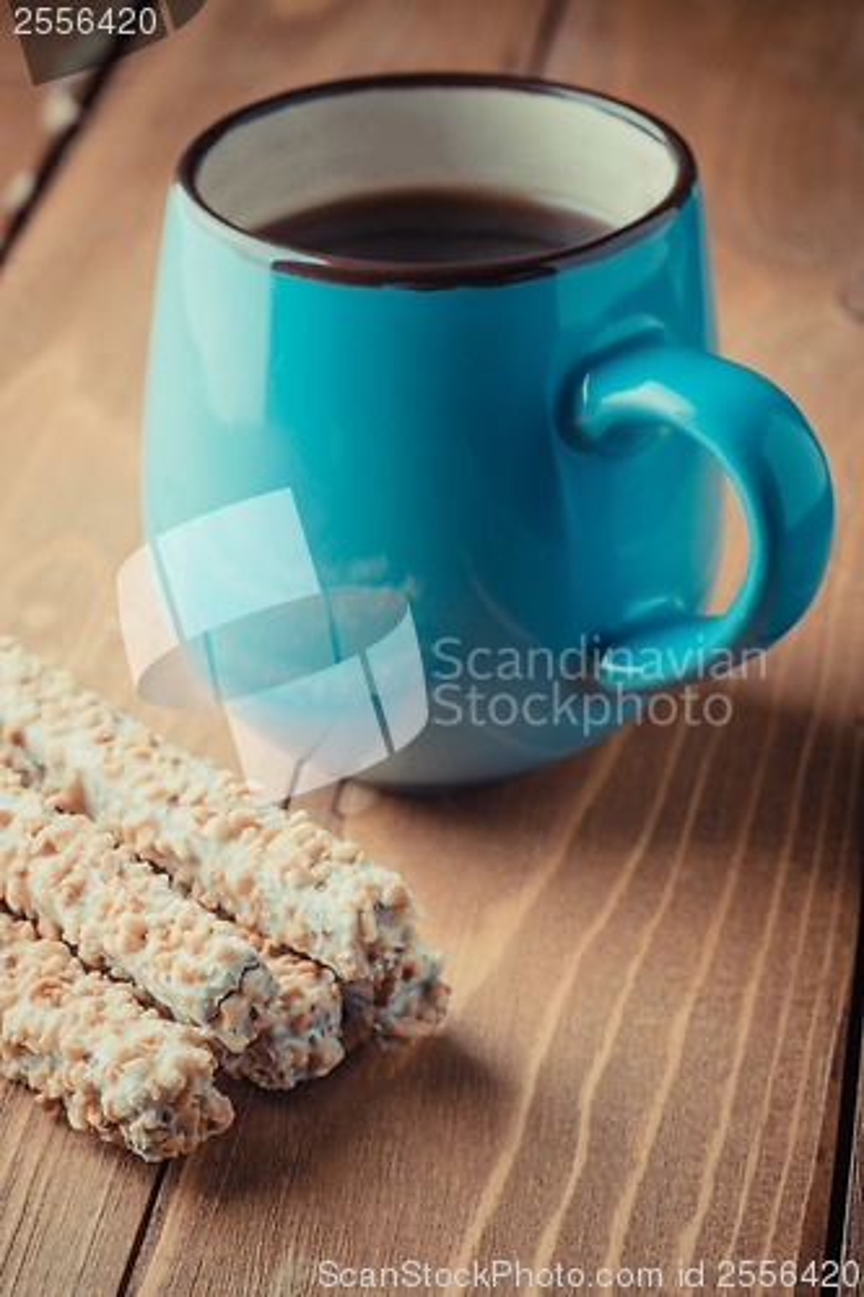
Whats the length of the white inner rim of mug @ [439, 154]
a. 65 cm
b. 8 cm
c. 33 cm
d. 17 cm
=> b. 8 cm
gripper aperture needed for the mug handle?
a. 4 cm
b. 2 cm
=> a. 4 cm
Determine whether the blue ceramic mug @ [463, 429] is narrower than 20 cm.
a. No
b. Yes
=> b. Yes
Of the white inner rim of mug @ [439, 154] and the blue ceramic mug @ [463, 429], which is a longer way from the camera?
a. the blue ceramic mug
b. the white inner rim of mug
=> b. the white inner rim of mug
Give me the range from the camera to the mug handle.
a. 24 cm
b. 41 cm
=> b. 41 cm
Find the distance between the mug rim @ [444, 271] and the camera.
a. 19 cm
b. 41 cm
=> b. 41 cm
